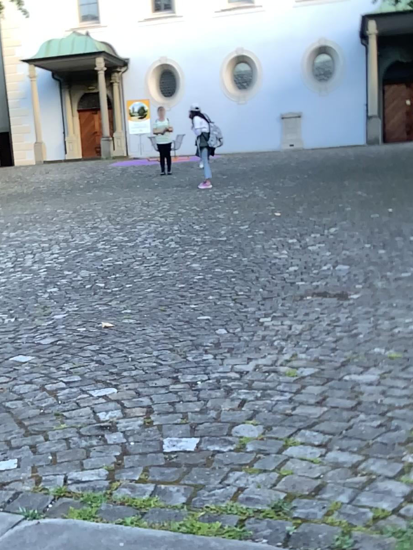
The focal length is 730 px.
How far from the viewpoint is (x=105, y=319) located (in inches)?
154

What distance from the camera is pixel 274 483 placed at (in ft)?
5.49

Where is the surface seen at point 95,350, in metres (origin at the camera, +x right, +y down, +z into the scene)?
(-0.50, 0.34, 3.22)

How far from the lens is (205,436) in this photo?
2.04m

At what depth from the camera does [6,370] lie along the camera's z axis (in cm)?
295

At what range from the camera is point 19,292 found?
484 centimetres

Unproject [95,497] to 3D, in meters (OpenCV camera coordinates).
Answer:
(-0.26, 0.52, 1.66)

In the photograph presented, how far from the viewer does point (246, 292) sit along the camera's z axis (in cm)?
445

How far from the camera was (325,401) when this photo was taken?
90.4 inches

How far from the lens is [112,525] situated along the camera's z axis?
1509 mm

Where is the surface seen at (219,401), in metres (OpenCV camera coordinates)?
(0.04, 0.42, 2.37)

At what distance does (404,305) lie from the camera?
12.3ft
